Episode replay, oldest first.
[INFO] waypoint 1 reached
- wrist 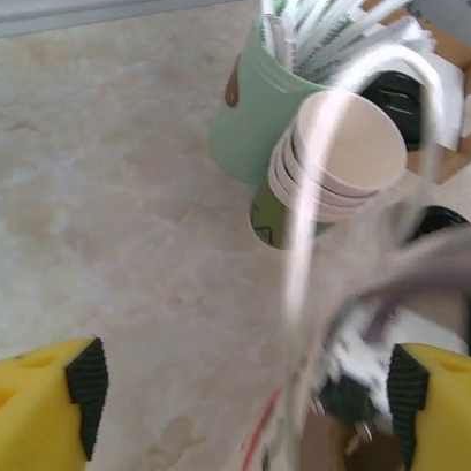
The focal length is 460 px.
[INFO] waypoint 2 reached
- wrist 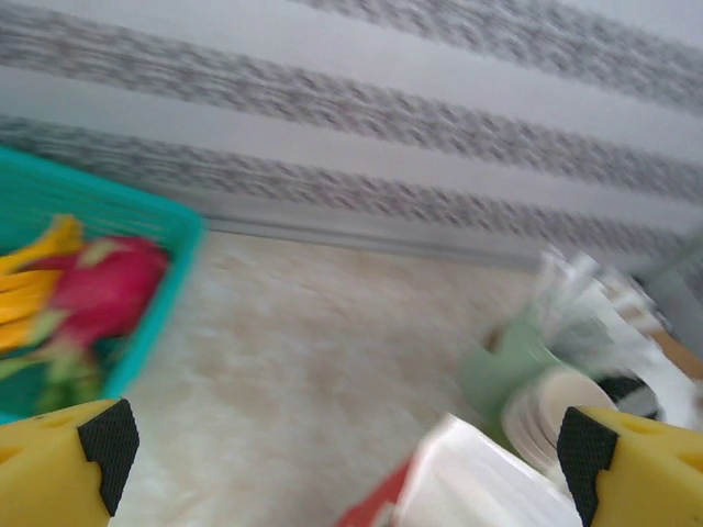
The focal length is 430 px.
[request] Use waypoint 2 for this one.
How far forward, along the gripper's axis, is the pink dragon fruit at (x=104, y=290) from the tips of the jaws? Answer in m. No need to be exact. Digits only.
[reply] 0.29
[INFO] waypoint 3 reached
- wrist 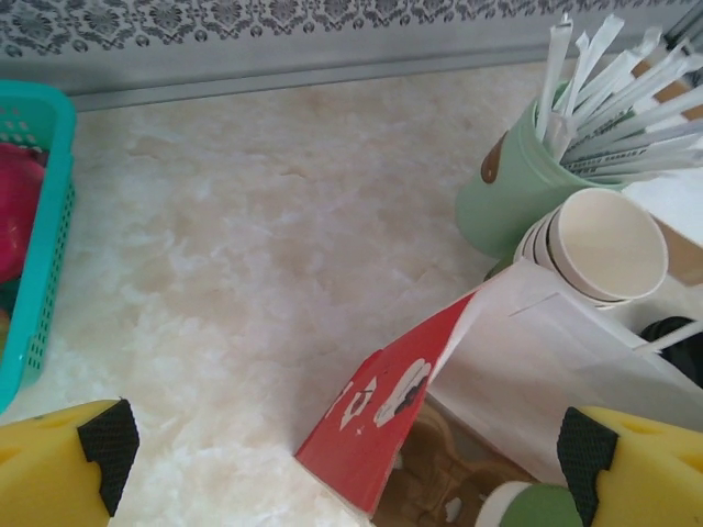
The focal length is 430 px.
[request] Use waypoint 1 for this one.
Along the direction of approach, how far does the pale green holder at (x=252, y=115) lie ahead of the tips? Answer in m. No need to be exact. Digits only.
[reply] 0.32
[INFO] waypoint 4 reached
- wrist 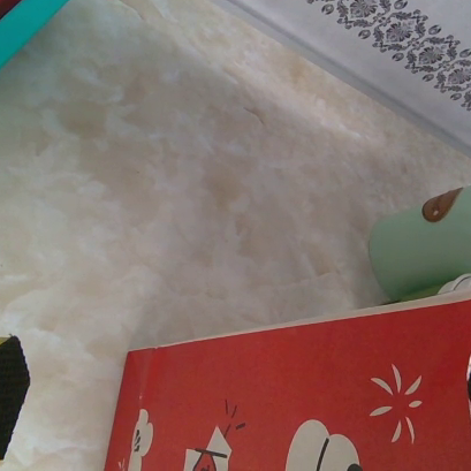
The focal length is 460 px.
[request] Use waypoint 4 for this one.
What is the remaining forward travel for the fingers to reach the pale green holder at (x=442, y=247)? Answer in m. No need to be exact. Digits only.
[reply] 0.29
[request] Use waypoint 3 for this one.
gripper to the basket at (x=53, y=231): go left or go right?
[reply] left
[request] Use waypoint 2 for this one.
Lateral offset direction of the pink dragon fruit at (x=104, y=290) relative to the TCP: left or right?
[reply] left
